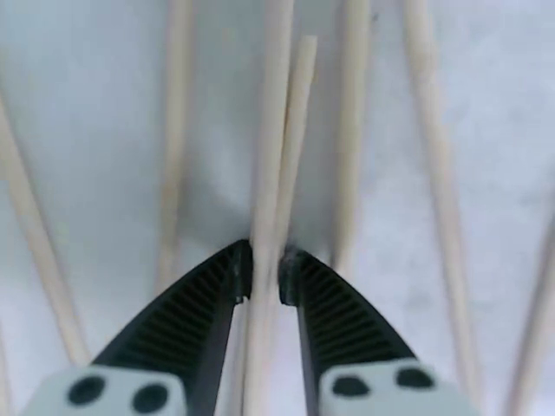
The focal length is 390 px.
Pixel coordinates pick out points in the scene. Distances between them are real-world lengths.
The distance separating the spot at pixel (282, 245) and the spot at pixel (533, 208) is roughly 3 inches.
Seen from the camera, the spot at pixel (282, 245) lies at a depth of 5 inches.
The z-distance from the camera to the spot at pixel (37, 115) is 5 inches.
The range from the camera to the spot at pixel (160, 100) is 5 inches.
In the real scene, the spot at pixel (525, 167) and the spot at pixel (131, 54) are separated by 5 inches, point to point.
